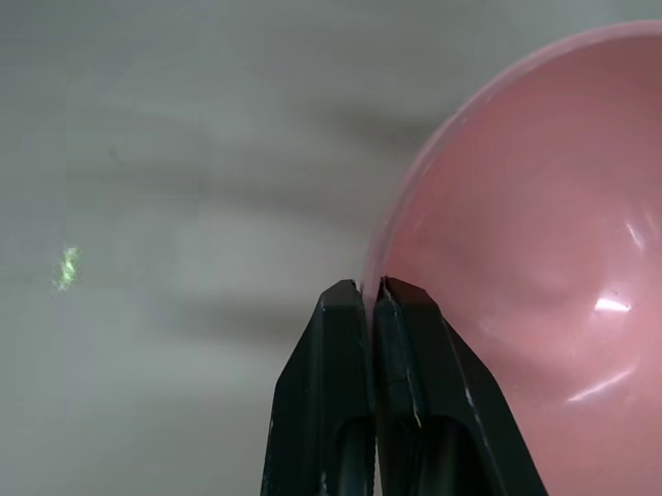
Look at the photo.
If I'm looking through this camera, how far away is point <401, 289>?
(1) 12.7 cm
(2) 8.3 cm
2

